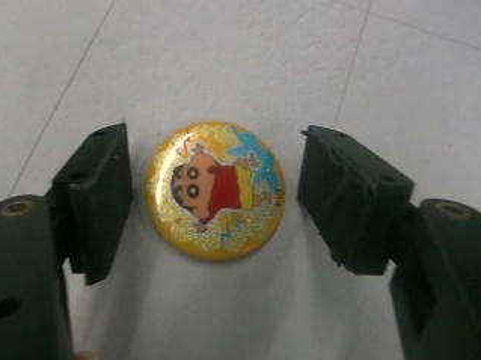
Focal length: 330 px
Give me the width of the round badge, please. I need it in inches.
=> Roughly 1.7 inches.
